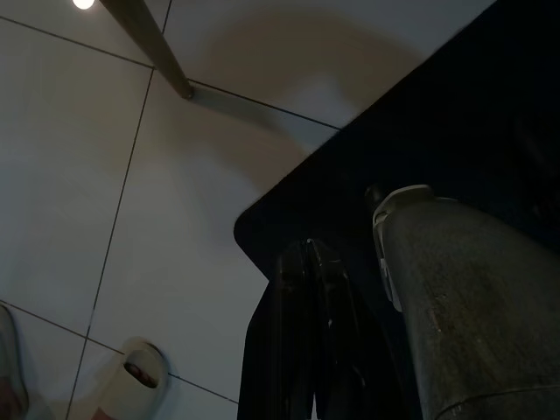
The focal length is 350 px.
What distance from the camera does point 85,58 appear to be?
58.3 cm

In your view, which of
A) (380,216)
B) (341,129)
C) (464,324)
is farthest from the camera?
(341,129)

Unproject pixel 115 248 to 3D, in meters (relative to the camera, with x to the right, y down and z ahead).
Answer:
(-0.300, 0.070, 0.633)

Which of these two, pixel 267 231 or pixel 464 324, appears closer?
pixel 464 324

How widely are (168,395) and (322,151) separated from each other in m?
0.532

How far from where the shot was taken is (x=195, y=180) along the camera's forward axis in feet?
1.964

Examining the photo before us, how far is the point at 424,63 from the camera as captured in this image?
55.6cm

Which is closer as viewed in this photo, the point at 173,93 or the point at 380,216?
the point at 380,216

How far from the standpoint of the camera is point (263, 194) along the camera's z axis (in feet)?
1.943

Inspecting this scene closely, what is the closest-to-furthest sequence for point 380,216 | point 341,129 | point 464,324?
point 464,324 < point 380,216 < point 341,129

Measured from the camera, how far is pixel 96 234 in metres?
0.632

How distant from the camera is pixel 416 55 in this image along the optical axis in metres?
0.550

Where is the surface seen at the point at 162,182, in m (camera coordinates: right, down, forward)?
(-0.206, -0.048, 0.606)

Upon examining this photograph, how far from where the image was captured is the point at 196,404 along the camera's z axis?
65.5 cm

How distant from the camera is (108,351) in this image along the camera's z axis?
655mm

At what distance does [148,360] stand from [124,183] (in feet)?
1.054

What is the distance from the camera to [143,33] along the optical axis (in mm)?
327

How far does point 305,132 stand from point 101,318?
50.5 cm

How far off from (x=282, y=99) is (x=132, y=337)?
507mm

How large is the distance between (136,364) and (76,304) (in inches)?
6.34

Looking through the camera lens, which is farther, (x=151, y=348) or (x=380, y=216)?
(x=151, y=348)

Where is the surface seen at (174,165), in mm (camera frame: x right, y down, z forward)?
(-182, -76, 599)

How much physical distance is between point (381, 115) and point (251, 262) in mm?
329
